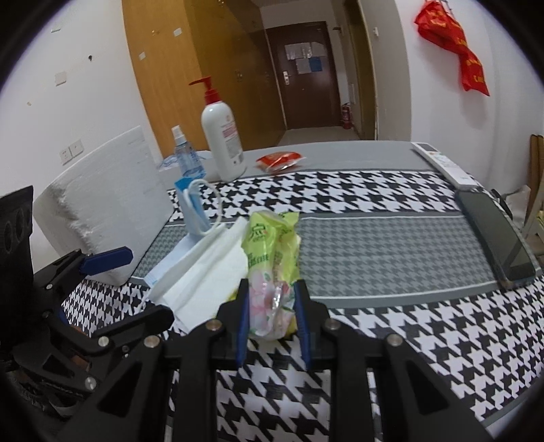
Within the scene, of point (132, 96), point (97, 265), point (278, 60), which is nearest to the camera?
point (97, 265)

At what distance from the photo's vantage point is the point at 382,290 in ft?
0.496

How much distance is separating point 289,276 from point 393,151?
0.394 m

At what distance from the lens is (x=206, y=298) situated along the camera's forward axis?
0.164m

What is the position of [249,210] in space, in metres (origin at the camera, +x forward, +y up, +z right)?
(0.283, 0.028, -0.031)

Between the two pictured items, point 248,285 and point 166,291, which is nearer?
point 248,285

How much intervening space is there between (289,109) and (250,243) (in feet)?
12.691

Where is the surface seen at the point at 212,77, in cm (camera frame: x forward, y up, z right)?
(116.7, 112.4, -43.5)

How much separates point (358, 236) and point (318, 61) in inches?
148.83

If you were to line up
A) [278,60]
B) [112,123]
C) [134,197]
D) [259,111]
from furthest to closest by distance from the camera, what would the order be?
[278,60] → [259,111] → [112,123] → [134,197]

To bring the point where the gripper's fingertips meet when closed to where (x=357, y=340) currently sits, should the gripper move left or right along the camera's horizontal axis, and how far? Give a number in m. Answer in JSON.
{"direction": "right", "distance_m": 0.031}

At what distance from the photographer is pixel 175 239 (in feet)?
0.880

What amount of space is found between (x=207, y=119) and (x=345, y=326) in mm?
345

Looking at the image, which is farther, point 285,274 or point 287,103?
point 287,103

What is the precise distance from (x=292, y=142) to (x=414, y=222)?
3008 mm

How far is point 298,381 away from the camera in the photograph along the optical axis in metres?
0.113

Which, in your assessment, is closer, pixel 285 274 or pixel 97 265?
pixel 285 274

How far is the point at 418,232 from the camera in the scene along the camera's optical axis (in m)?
0.188

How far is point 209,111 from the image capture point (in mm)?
295

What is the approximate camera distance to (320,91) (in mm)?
2950

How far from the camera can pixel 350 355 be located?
0.196ft

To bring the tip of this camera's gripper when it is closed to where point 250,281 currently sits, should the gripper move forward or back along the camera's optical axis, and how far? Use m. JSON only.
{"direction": "back", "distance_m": 0.024}

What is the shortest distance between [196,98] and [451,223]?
152.9 centimetres

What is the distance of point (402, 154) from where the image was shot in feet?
1.117

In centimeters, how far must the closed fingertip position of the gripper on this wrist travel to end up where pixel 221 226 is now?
11.5

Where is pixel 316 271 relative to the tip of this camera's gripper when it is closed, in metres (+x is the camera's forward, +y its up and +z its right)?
(0.054, 0.000, 0.039)

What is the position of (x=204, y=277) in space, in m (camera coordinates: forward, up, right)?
(0.181, -0.043, -0.063)
